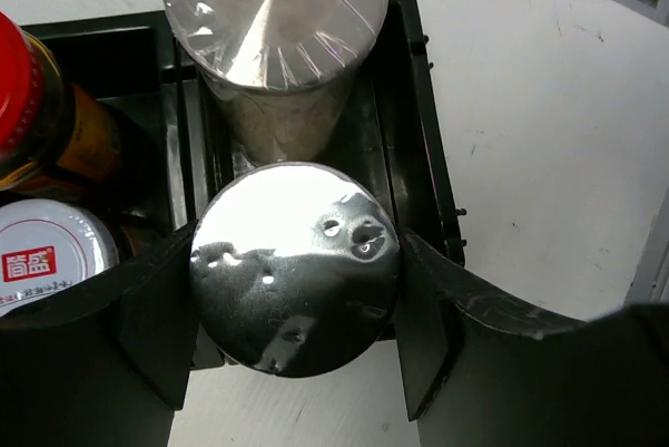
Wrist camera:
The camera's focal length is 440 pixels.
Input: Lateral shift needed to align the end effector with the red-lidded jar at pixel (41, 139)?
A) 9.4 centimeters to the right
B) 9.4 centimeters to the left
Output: B)
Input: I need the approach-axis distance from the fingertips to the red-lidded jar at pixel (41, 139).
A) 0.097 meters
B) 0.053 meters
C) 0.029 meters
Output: C)
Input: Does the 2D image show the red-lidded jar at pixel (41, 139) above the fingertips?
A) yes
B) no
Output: A)
